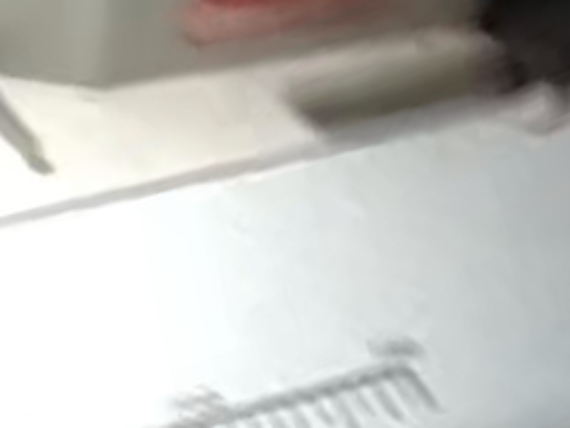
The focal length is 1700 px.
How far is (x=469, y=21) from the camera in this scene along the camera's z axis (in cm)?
46.5

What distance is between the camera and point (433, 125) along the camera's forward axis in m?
0.43

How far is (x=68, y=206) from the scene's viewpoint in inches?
15.90

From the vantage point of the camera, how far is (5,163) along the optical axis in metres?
0.41

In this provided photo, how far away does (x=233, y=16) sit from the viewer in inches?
16.75

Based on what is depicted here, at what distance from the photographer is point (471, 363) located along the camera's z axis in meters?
0.39

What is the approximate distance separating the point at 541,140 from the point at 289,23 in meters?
0.07

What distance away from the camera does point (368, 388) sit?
0.38 meters

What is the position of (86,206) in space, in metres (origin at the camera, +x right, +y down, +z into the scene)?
(-0.047, -0.002, 0.405)

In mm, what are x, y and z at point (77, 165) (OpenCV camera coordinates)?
(-50, -12, 409)

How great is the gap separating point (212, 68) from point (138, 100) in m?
0.02

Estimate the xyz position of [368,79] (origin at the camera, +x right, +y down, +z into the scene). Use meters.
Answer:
(0.022, -0.035, 0.453)

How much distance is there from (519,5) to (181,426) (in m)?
0.17

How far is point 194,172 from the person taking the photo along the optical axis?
0.41 m

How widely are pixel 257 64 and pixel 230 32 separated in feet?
0.05

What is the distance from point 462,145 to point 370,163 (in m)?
0.03

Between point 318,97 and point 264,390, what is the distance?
100 millimetres

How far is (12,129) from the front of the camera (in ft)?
1.35
